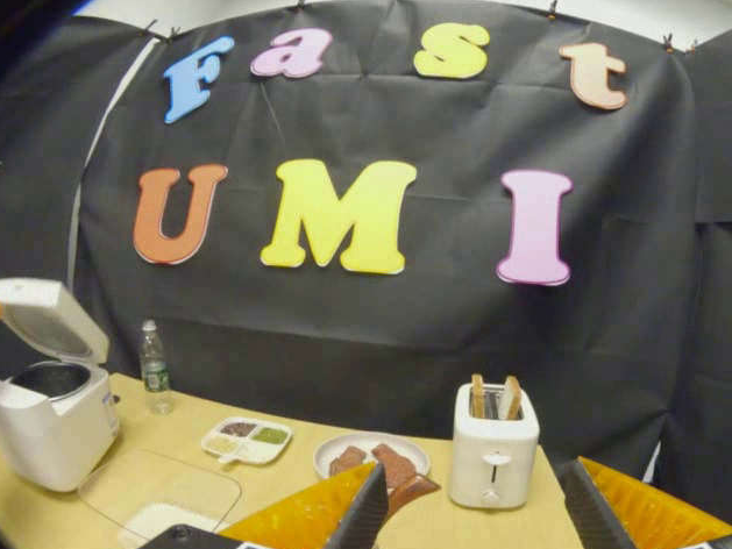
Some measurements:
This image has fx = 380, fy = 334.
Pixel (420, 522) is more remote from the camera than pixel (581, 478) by 313 mm.
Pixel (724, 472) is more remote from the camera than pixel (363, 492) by 259 mm.
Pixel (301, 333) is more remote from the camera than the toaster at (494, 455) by 436 mm.
